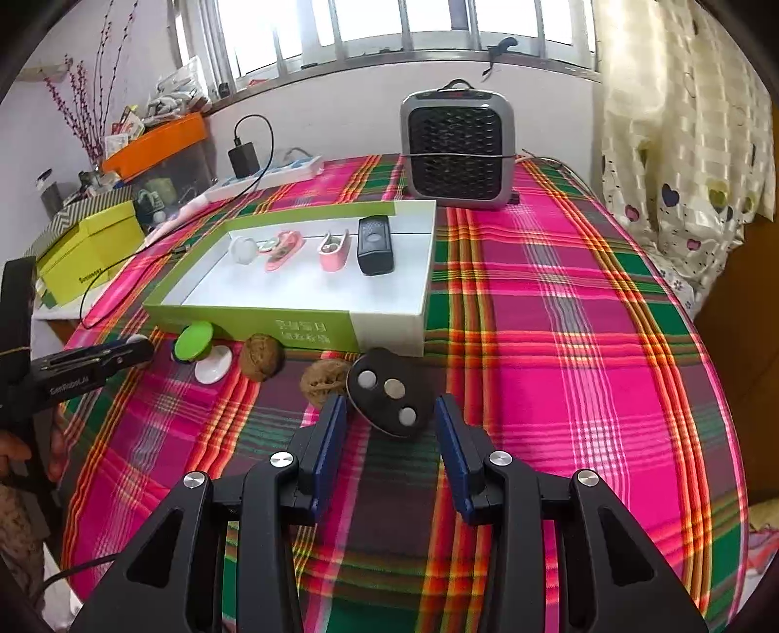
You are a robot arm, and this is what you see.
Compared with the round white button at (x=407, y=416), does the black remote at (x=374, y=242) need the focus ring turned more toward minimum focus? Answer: No
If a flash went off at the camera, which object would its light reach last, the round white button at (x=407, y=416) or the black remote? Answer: The black remote
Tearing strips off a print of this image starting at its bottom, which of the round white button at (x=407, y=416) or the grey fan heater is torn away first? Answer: The round white button
